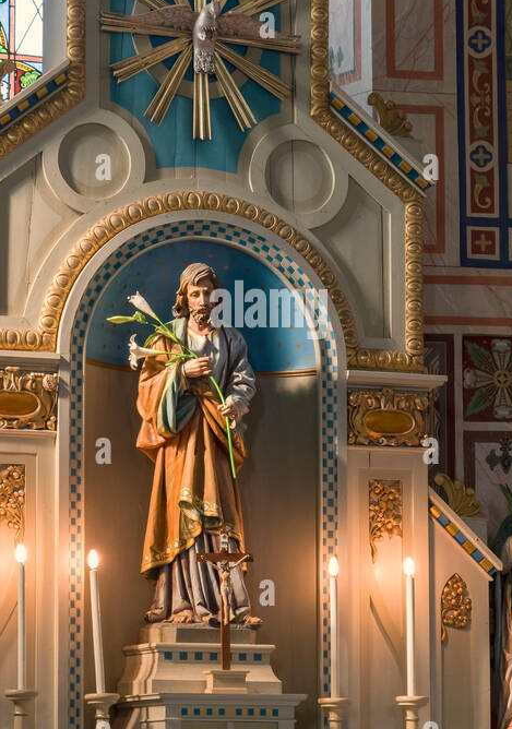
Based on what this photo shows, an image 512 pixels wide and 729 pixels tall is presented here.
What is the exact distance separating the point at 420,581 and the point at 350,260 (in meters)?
1.82

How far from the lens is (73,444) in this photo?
12.5 meters

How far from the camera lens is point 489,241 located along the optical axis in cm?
1448

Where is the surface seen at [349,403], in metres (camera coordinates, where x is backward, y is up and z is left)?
(-13.10, -0.21, -0.51)

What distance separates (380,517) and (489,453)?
138 centimetres

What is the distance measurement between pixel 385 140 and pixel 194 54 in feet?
3.91

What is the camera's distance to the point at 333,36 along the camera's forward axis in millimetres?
14956

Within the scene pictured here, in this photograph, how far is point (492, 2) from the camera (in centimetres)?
1476

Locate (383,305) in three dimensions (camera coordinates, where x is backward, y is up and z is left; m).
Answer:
(-13.41, 0.33, -0.71)

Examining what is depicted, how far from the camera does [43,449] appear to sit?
12.4 m

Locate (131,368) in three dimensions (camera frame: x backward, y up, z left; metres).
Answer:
(-12.93, -0.02, 0.66)

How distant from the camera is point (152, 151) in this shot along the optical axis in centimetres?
1306

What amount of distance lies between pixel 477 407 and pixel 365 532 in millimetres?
1575

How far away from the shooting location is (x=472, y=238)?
14469mm

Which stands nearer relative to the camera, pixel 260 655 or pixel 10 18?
pixel 260 655

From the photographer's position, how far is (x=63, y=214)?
12809 millimetres

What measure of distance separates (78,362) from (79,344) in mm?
102

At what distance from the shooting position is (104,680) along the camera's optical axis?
39.6 ft

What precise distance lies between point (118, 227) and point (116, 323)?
521 mm
